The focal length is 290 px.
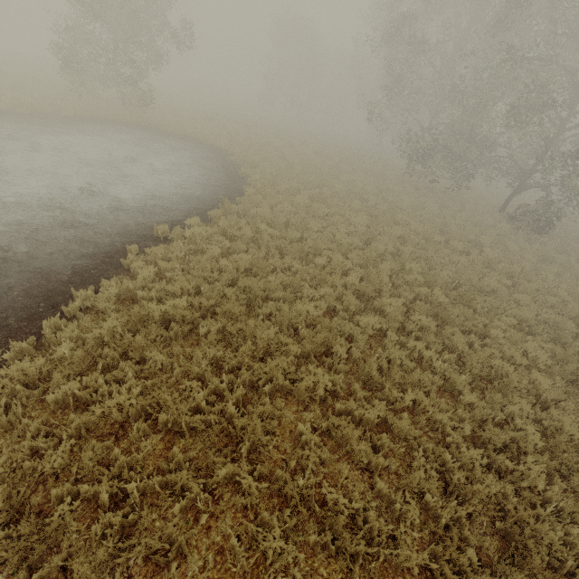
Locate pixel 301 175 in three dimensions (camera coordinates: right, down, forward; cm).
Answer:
(73, -674, 1719)

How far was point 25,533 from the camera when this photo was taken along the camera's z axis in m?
3.18

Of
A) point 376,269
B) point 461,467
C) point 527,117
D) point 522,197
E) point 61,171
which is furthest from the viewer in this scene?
point 522,197

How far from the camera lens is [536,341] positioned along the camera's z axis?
8672 millimetres

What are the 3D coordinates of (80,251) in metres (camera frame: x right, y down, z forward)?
(-5.64, -1.04, 7.80)

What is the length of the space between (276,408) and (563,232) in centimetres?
2621

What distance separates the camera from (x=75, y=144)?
14.9 metres

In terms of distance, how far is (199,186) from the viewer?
543 inches

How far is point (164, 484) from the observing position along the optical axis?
3969mm

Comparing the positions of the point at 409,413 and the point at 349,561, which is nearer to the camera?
the point at 349,561

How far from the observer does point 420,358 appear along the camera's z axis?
23.7ft

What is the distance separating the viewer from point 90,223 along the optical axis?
9039 mm

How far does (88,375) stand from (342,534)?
4675 millimetres

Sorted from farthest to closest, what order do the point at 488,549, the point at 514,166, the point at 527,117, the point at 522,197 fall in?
the point at 522,197 → the point at 514,166 → the point at 527,117 → the point at 488,549

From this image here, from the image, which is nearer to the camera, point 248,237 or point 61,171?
point 248,237

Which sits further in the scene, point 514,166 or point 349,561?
point 514,166

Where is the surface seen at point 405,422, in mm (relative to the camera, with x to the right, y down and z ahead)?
(2028, 2312, 5051)

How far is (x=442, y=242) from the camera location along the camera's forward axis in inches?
555
